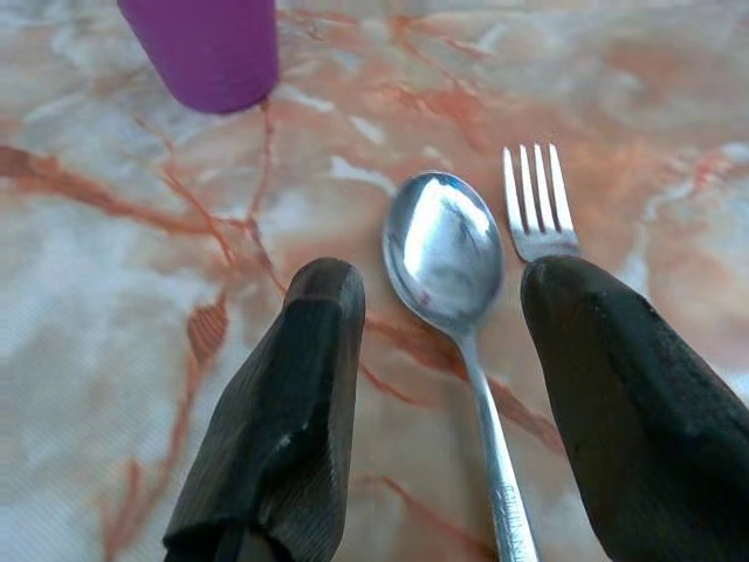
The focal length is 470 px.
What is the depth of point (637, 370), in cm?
6.2
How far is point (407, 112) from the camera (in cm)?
22.6
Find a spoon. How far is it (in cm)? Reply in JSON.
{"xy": [440, 237], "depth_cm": 15.9}
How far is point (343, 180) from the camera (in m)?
0.201
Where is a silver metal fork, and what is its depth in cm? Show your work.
Position in the image: (544, 233)
Endpoints: (506, 209), (566, 195)
Apparent span = √((566 - 506)² + (209 - 195)²) = 62 px
Physical span ≈ 2.5 cm
Depth = focal length · physical span / apparent span = 470 · 2.5 / 62 = 19.0 cm
